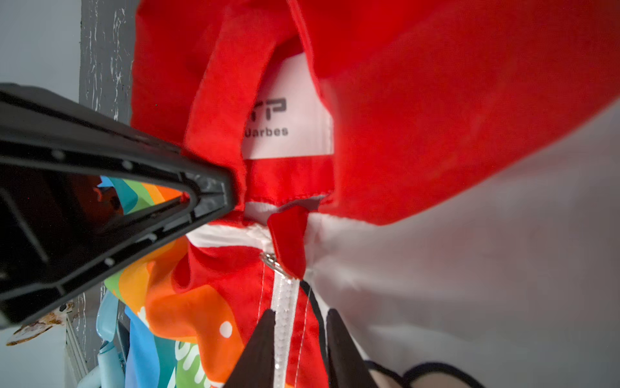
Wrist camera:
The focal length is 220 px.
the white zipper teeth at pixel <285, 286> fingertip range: 16 mm
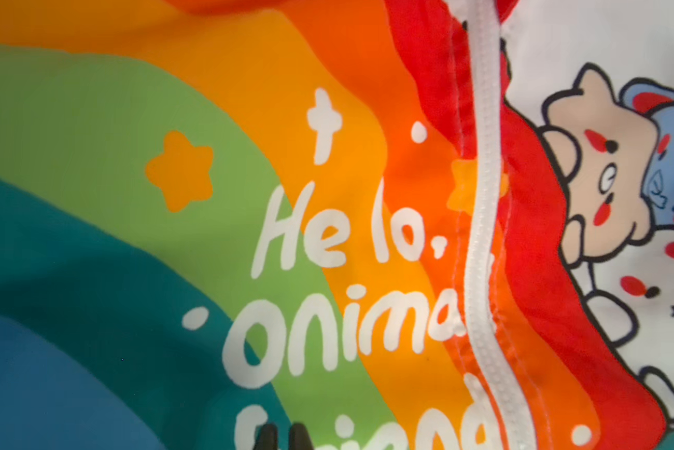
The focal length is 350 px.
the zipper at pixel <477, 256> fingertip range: 95 mm
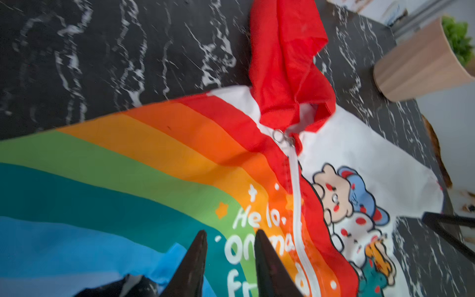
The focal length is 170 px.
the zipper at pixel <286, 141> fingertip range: 180 mm
